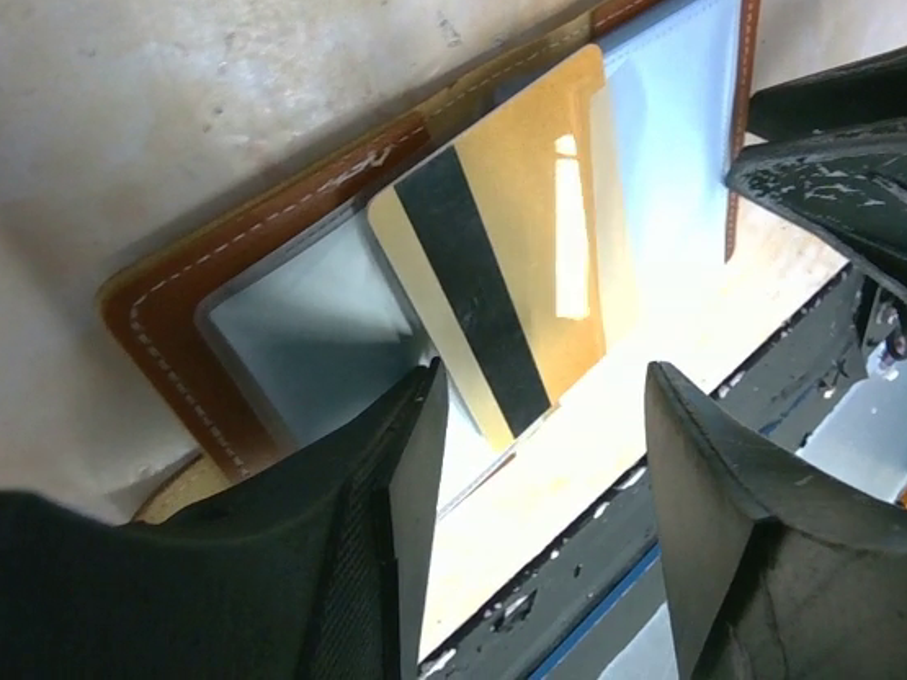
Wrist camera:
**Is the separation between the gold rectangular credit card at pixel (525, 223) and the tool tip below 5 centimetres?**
Yes

